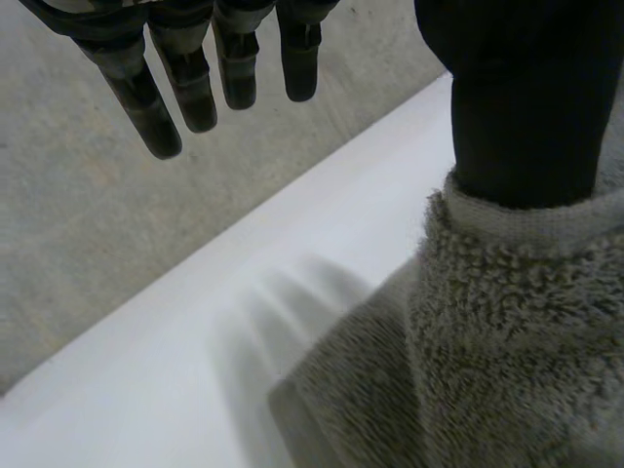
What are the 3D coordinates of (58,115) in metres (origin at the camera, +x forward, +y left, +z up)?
(0.430, 0.289, 0.138)

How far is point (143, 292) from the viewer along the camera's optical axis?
483mm

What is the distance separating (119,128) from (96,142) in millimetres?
32

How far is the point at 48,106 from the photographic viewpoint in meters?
0.425

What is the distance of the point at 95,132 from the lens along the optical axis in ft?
1.467

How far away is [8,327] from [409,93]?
2.073 feet

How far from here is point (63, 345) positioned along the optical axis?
18.54 inches

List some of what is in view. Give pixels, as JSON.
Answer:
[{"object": "towel", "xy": [468, 370]}]

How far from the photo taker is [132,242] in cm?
48.4

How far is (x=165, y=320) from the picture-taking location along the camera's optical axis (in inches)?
14.38

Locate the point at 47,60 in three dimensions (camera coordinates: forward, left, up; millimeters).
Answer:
(417, 292, 194)

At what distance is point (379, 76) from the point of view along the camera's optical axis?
58.3cm

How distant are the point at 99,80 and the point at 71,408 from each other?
35.0cm

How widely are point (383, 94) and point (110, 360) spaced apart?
508 millimetres

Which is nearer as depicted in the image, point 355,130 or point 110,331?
point 110,331

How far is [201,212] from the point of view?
512 mm

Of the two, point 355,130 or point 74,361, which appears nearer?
point 74,361
